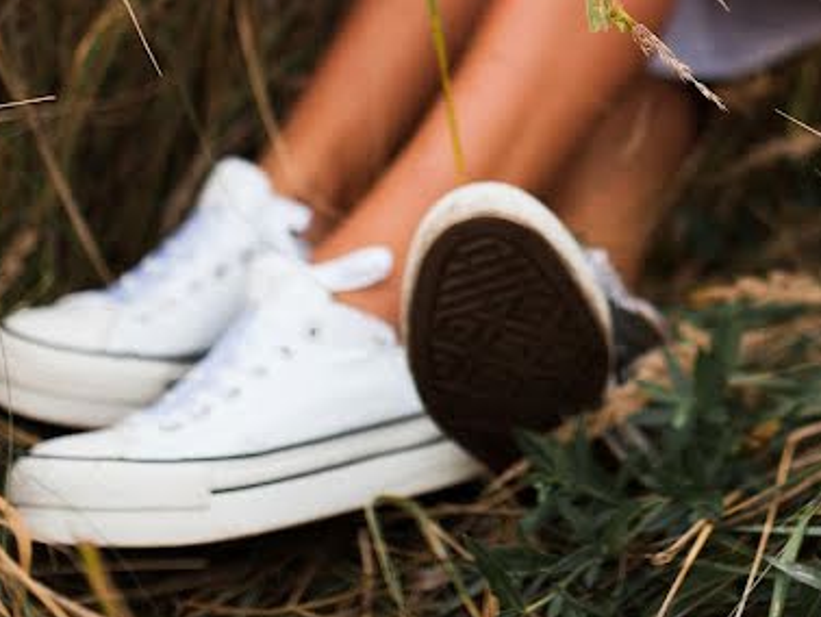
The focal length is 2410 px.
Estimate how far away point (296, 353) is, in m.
1.268
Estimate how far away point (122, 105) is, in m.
1.483
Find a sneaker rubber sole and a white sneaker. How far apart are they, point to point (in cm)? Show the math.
Sneaker rubber sole: pixel (231, 489), depth ≈ 122.3 cm
White sneaker: pixel (253, 426), depth ≈ 123.6 cm
Difference in the image plane ≈ 3.1 cm
Depth difference = 123.6 - 122.3 = 1.3 cm
Total distance = √(difference in the image plane² + depth difference²) = √(3.1² + 1.3²) = 3.4 cm
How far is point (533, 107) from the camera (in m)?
1.314
